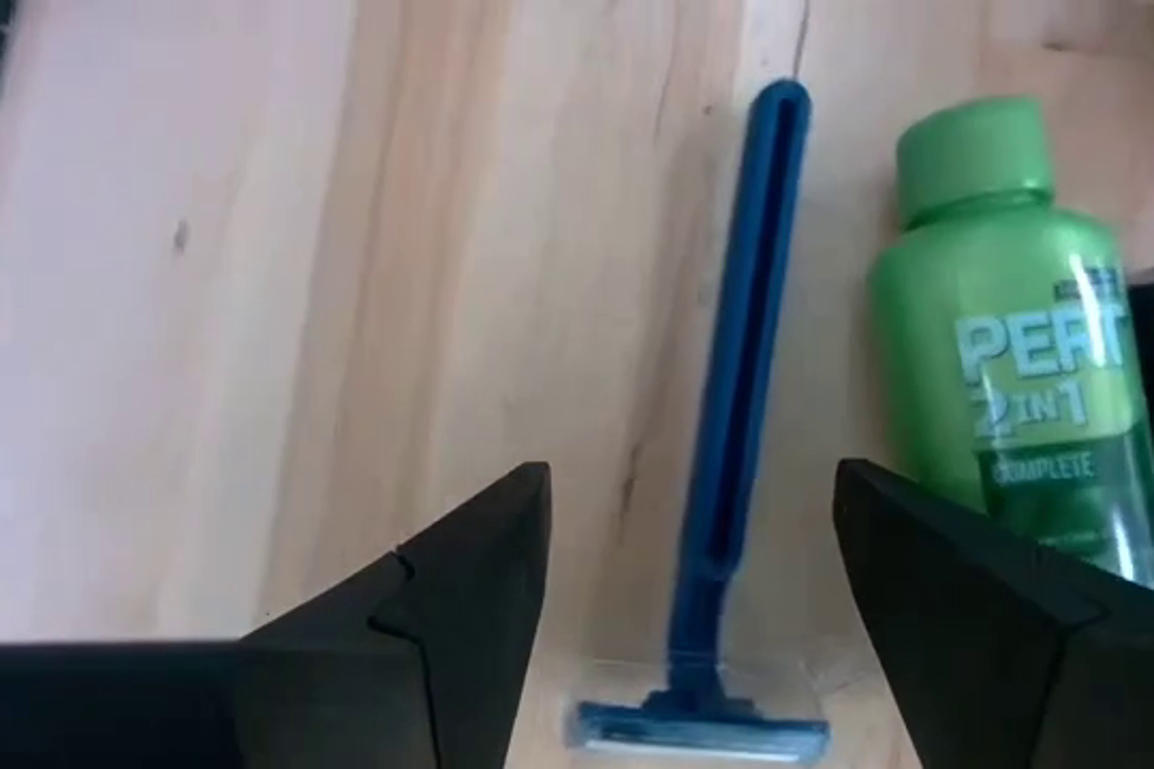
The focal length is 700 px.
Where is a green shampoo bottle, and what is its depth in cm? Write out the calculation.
Location: (1014, 406)
Edge pixels: (885, 380), (1133, 336)
Span in the image = sqrt((1133 - 885)**2 + (380 - 336)**2) = 252 px
Real span ~ 3.5 cm
Depth = focal length * real span / span in the image = 700 * 3.5 / 252 = 9.7 cm
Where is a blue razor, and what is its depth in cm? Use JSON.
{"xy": [729, 406], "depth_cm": 11.5}
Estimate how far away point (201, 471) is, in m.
0.12
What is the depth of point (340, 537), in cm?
12.1
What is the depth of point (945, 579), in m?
0.07
